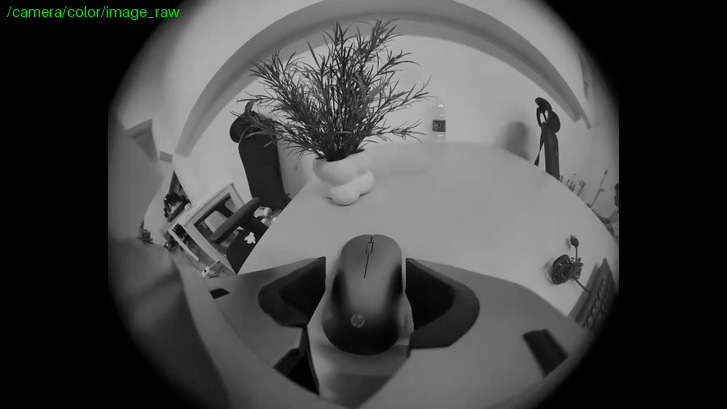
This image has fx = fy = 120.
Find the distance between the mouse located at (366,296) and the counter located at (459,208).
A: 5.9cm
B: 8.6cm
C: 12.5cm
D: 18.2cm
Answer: D
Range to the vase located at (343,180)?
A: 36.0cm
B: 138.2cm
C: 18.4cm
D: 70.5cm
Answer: C
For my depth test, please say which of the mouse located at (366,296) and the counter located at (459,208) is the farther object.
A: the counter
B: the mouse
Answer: A
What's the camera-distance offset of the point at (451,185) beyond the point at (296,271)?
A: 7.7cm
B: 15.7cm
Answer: B
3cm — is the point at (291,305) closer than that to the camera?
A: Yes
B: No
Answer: B
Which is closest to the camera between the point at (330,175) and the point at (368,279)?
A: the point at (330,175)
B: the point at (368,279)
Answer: B
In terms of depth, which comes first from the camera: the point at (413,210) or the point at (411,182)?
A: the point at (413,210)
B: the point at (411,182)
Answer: A
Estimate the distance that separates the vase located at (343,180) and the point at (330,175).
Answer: 2.2cm.
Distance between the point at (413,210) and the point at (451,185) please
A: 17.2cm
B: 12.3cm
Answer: B
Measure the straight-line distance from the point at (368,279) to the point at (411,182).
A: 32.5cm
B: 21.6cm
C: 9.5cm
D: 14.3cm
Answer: B
